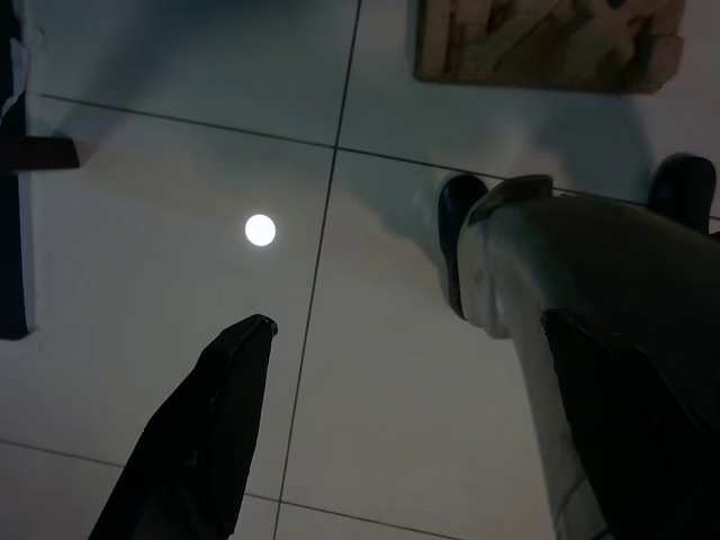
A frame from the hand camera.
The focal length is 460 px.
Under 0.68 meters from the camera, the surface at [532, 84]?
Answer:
Yes
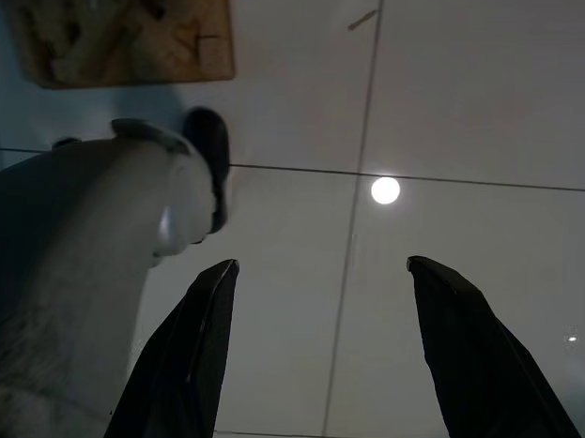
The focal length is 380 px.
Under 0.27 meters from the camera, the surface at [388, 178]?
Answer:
No
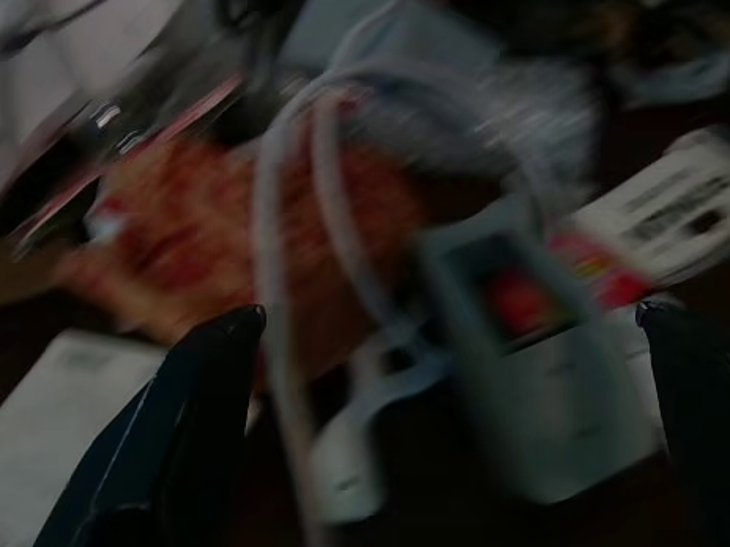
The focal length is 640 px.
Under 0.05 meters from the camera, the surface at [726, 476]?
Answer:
No
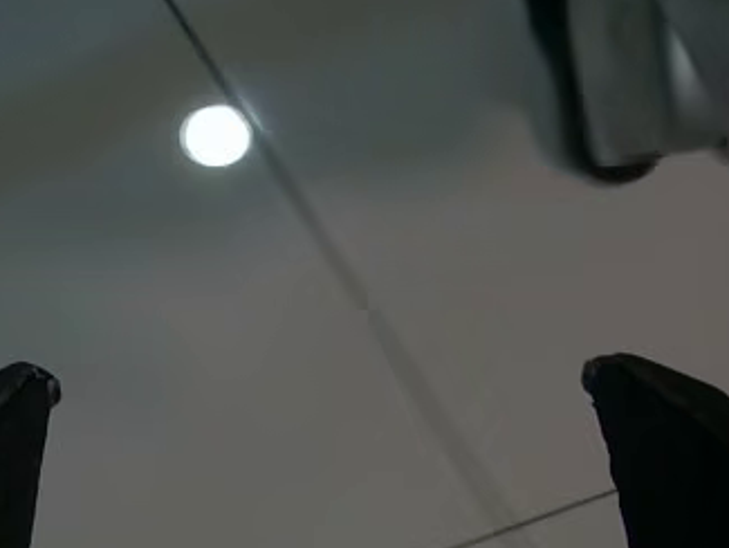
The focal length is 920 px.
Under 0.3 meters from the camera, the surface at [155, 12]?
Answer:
No
